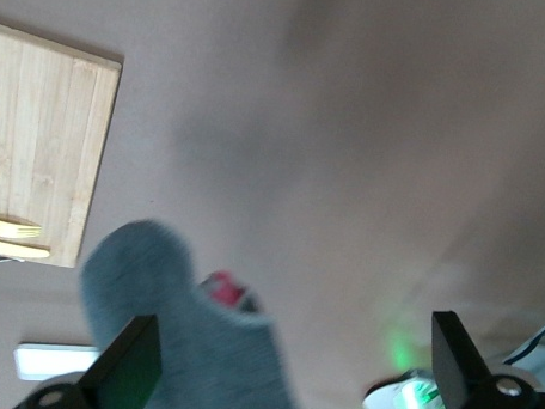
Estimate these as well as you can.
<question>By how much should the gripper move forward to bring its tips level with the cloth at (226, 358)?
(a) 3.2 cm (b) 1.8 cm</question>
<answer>a</answer>
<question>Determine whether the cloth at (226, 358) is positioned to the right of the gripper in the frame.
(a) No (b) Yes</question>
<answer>a</answer>
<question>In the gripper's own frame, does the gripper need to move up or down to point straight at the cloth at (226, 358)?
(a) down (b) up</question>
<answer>a</answer>
